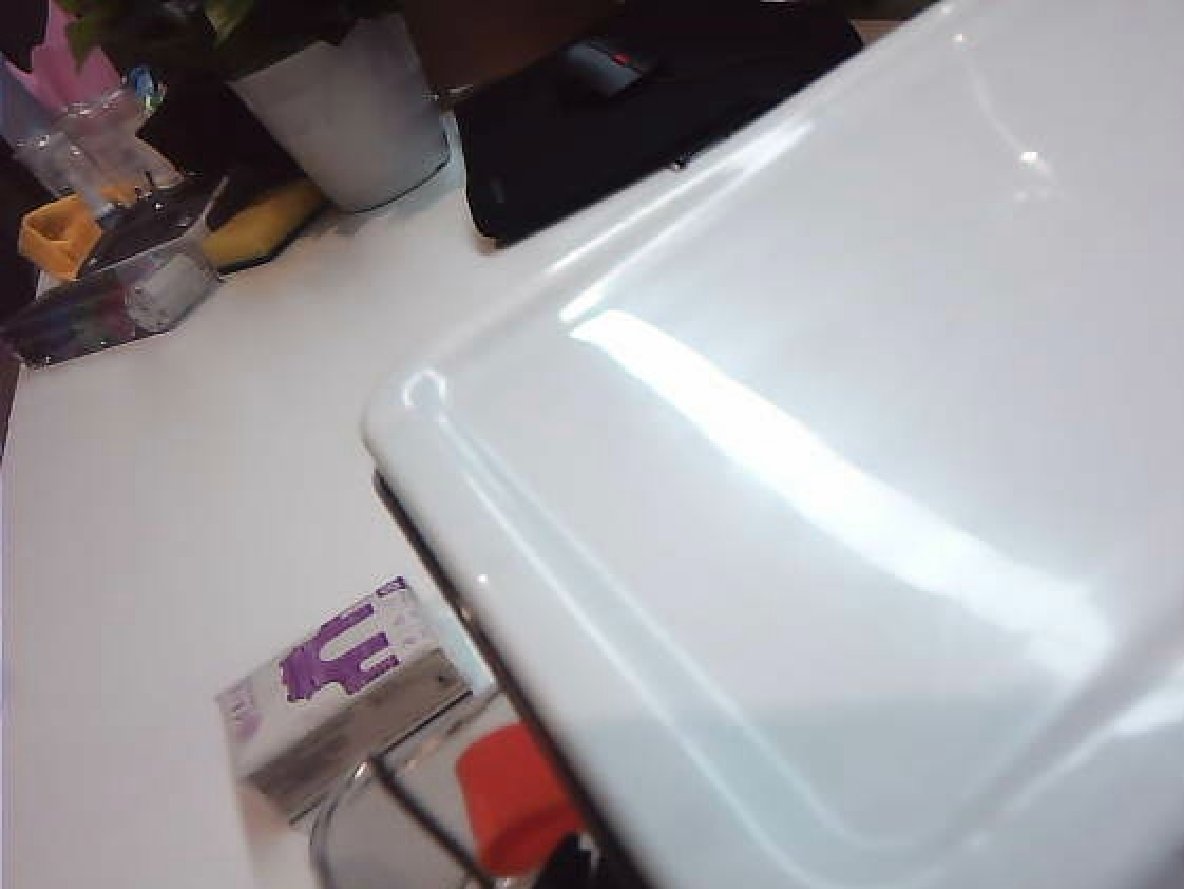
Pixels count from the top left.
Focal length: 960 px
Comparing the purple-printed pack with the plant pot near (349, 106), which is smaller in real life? the purple-printed pack
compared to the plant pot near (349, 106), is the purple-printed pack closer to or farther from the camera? closer
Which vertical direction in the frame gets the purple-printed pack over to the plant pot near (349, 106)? up
